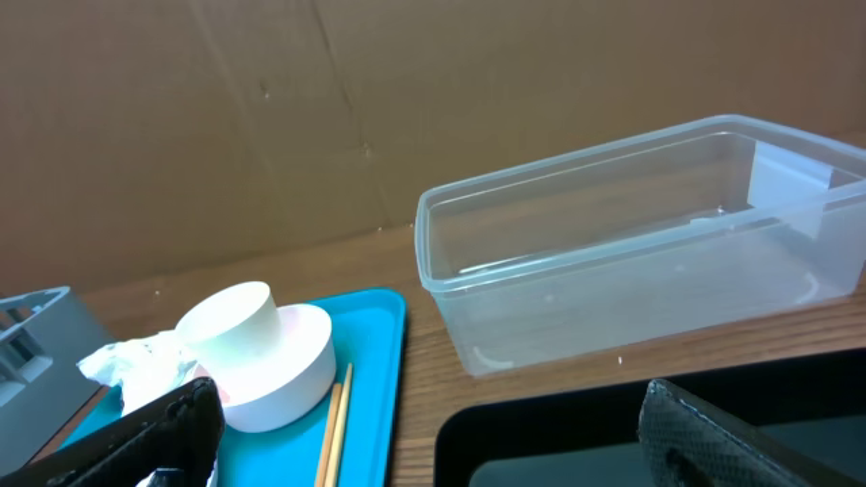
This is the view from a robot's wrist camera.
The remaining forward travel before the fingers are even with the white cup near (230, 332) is 19.4 centimeters.
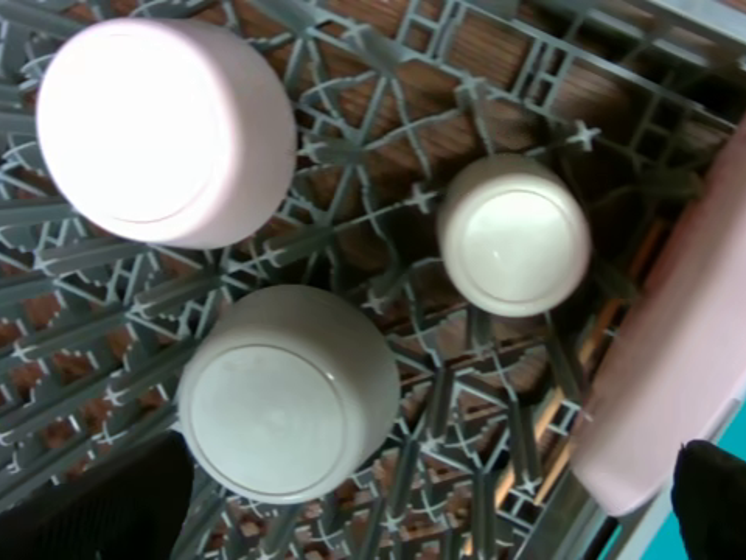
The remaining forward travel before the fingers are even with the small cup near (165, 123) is 15.8 centimeters.
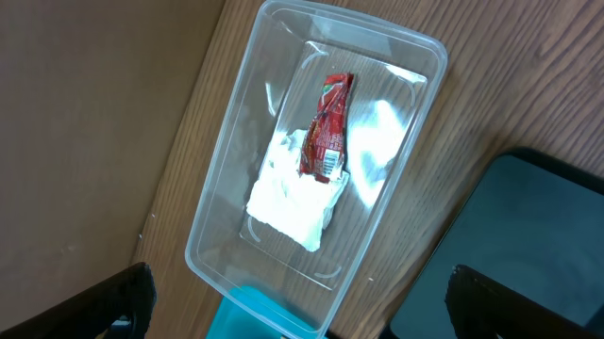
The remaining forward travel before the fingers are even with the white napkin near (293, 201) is 27.7 centimeters.
